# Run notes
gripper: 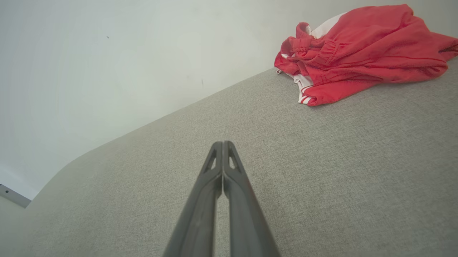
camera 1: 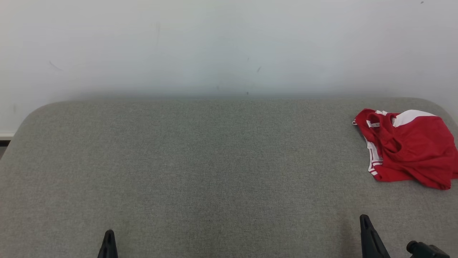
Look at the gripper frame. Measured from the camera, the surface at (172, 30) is 503 mm away.
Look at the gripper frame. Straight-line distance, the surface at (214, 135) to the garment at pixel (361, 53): 219 mm.
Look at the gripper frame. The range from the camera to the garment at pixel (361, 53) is 204 mm.
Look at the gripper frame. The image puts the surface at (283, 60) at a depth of 327 mm.
